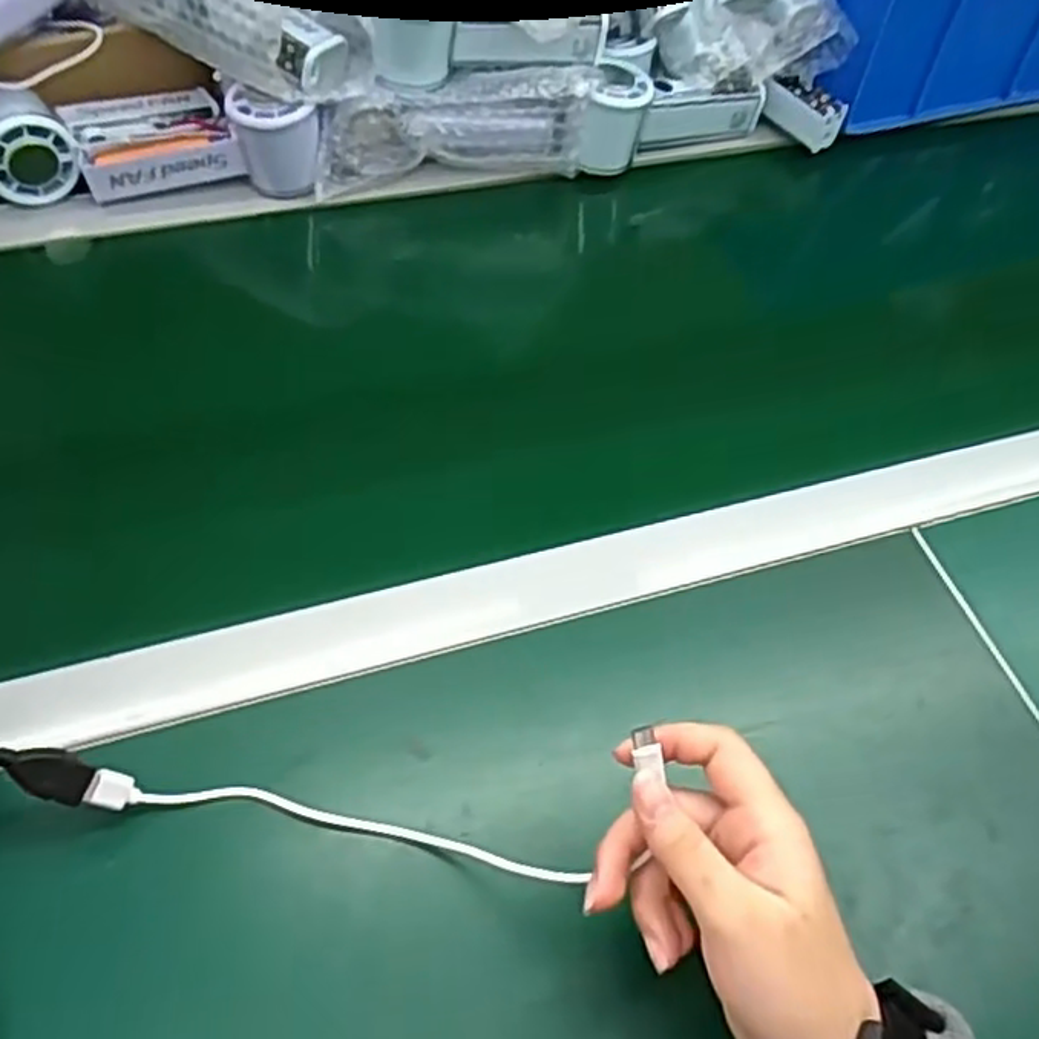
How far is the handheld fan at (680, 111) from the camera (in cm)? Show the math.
Edges: (582, 116), (760, 116)
Real size ~ 12.7 cm
Apparent size = 760 - 582 = 178 px
Focal length ~ 940 px
Distance = focal length * real size / apparent size = 940 * 12.7 / 178 = 67.1 cm
